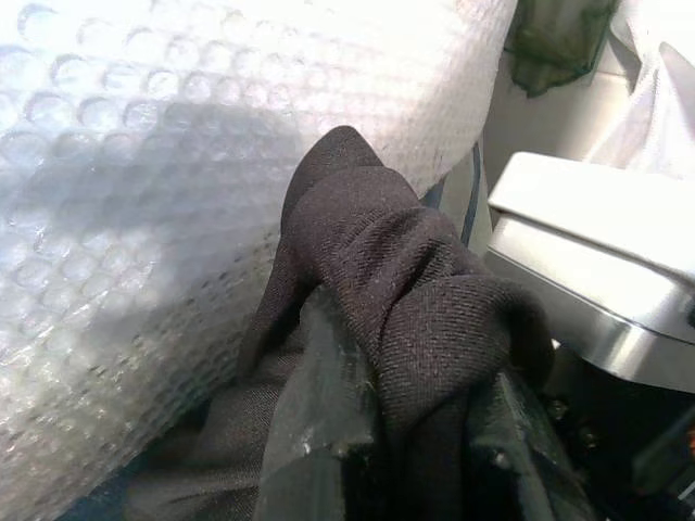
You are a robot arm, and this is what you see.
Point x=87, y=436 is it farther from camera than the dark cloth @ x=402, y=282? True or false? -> true
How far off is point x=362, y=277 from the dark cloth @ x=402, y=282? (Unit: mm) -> Around 7mm.
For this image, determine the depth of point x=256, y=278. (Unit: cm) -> Approximately 16.2cm.
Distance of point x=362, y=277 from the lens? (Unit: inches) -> 2.8in or so.
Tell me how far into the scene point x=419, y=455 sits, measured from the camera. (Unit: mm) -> 61mm from the camera.
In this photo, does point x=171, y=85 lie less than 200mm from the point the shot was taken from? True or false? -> true
